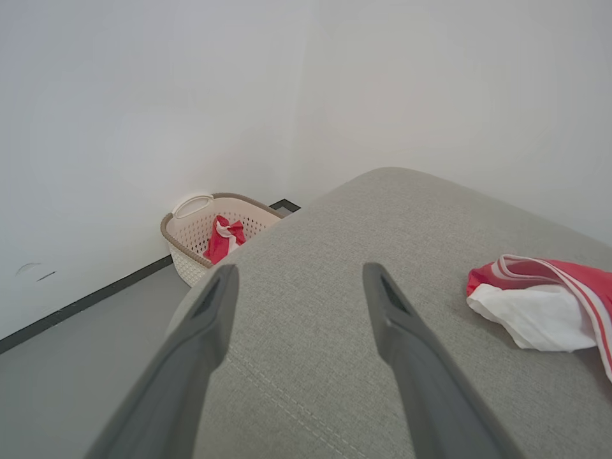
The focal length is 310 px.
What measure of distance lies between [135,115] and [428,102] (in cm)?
58.4

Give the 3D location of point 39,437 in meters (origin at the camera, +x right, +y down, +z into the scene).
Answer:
(-0.401, 0.314, 0.454)

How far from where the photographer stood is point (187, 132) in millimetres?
632

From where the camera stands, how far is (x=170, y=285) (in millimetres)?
731

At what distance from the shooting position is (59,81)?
1.385 feet

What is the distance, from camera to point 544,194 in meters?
0.620

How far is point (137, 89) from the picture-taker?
0.512 m

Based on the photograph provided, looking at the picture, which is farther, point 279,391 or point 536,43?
point 536,43

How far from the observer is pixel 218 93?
2.115 ft

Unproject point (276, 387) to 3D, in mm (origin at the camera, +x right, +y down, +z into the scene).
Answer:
(-24, 125, 251)

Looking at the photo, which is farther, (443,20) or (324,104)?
(324,104)

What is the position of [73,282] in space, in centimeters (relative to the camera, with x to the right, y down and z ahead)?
(-44.7, 10.3, 59.4)

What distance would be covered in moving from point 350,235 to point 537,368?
0.212 m

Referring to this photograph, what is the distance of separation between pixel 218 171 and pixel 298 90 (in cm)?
31.6

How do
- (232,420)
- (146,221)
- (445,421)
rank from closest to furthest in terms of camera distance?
(445,421) < (232,420) < (146,221)

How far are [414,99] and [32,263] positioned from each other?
80.1 centimetres

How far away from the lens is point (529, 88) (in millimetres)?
558

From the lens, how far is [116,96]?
1.615 ft

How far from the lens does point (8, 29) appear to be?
351 mm

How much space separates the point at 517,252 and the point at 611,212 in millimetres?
384

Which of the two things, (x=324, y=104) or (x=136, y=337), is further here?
(x=324, y=104)

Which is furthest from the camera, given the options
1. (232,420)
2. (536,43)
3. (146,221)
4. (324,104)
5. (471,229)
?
(324,104)

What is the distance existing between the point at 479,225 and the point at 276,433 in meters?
0.353
